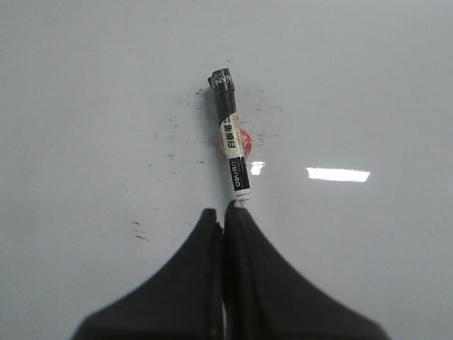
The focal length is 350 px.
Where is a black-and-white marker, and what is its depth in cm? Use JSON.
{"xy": [233, 151], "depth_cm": 29.7}
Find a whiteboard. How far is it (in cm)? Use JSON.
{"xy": [368, 84], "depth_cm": 33.4}
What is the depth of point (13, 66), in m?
0.33
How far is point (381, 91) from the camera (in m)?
0.33
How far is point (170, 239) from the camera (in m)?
0.32
